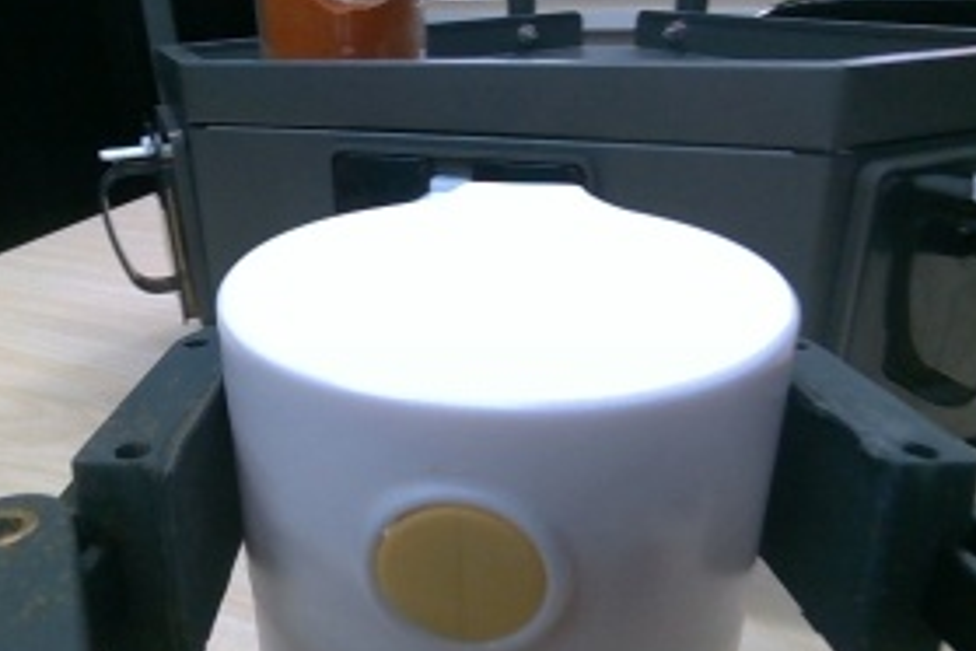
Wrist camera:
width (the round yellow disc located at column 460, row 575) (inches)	0.6
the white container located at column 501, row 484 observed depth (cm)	6.4
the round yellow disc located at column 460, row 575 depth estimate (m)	0.067
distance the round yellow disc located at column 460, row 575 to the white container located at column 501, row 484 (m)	0.010
